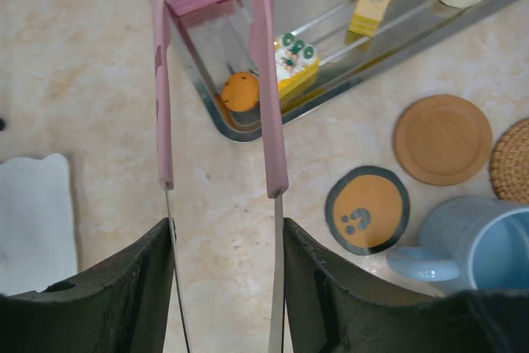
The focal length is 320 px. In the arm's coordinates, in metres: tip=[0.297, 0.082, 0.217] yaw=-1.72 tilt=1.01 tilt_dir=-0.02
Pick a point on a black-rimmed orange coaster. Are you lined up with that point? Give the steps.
Black-rimmed orange coaster: at (368, 202)
Where the gripper would land if it went straight down: (268, 220)
Offset right in the image ≈ 0.102 m
Offset up in the image ≈ 0.019 m
Image right, in the arm's axes = (cos(yaw), sin(yaw)) = (cos(-1.72), sin(-1.72)) = (-0.149, -0.989)
Image up, in the arm's axes = (-sin(yaw), cos(yaw)) = (0.989, -0.149)
Move = offset right × image right + offset up × image up = 0.102 × (-0.149, -0.989) + 0.019 × (0.989, -0.149) = (0.004, -0.104) m
Goal = tip + move = (0.297, 0.082) + (0.004, -0.104) = (0.301, -0.022) m
Distance to move = √(0.004² + (-0.104)²) = 0.104 m
Lined up (within 0.02 m)? 0.104 ≥ 0.02, so no
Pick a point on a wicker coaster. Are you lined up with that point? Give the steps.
Wicker coaster: at (519, 159)
Where the gripper would land if it went straight down: (268, 220)
Offset right in the image ≈ 0.242 m
Offset up in the image ≈ 0.059 m
Image right, in the arm's axes = (cos(yaw), sin(yaw)) = (cos(-1.72), sin(-1.72)) = (-0.149, -0.989)
Image up, in the arm's axes = (-sin(yaw), cos(yaw)) = (0.989, -0.149)
Move = offset right × image right + offset up × image up = 0.242 × (-0.149, -0.989) + 0.059 × (0.989, -0.149) = (0.022, -0.248) m
Goal = tip + move = (0.297, 0.082) + (0.022, -0.248) = (0.319, -0.166) m
Distance to move = √(0.022² + (-0.248)²) = 0.249 m
Lined up (within 0.02 m)? 0.249 ≥ 0.02, so no
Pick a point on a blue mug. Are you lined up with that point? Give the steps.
Blue mug: at (508, 248)
Where the gripper would land if it went straight down: (268, 220)
Offset right in the image ≈ 0.228 m
Offset up in the image ≈ -0.025 m
Image right, in the arm's axes = (cos(yaw), sin(yaw)) = (cos(-1.72), sin(-1.72)) = (-0.149, -0.989)
Image up, in the arm's axes = (-sin(yaw), cos(yaw)) = (0.989, -0.149)
Move = offset right × image right + offset up × image up = 0.228 × (-0.149, -0.989) + (-0.025) × (0.989, -0.149) = (-0.059, -0.222) m
Goal = tip + move = (0.297, 0.082) + (-0.059, -0.222) = (0.238, -0.140) m
Distance to move = √((-0.059)² + (-0.222)²) = 0.230 m
Lined up (within 0.02 m)? 0.230 ≥ 0.02, so no
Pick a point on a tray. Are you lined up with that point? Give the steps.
Tray: at (422, 21)
Where the gripper would land if it went straight down: (268, 220)
Offset right in the image ≈ 0.161 m
Offset up in the image ≈ 0.204 m
Image right, in the arm's axes = (cos(yaw), sin(yaw)) = (cos(-1.72), sin(-1.72)) = (-0.149, -0.989)
Image up, in the arm's axes = (-sin(yaw), cos(yaw)) = (0.989, -0.149)
Move = offset right × image right + offset up × image up = 0.161 × (-0.149, -0.989) + 0.204 × (0.989, -0.149) = (0.178, -0.190) m
Goal = tip + move = (0.297, 0.082) + (0.178, -0.190) = (0.475, -0.108) m
Distance to move = √(0.178² + (-0.190)²) = 0.260 m
Lined up (within 0.02 m)? 0.260 ≥ 0.02, so no
